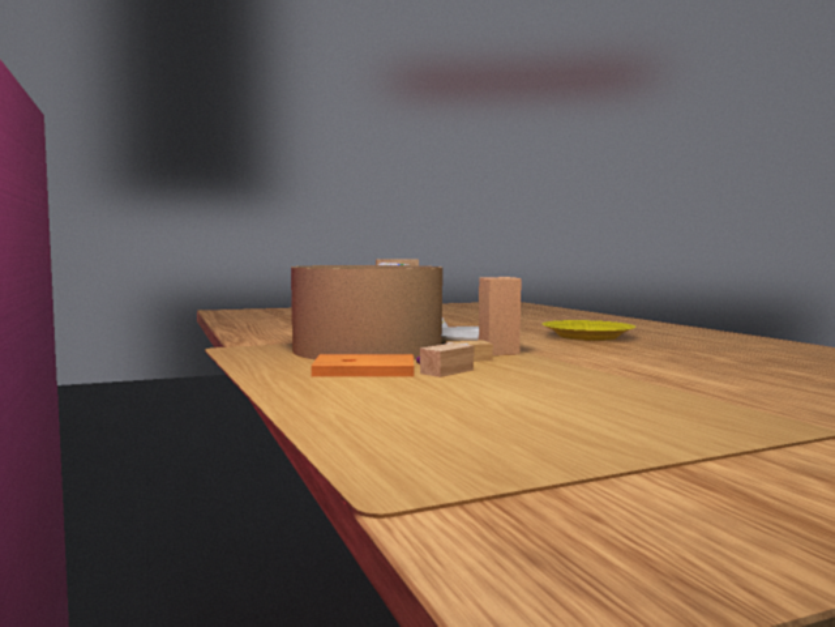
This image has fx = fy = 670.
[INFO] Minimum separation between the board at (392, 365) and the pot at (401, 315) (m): 0.016
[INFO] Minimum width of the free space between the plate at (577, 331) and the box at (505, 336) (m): 0.153
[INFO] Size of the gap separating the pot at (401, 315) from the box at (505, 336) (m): 0.050
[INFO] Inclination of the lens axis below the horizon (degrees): 6
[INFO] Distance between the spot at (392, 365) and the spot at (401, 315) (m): 0.112
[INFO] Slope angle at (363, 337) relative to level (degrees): 90
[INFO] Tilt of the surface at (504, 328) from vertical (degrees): 0
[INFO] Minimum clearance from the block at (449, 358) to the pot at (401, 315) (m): 0.071
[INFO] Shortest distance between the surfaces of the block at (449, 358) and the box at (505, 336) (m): 0.099
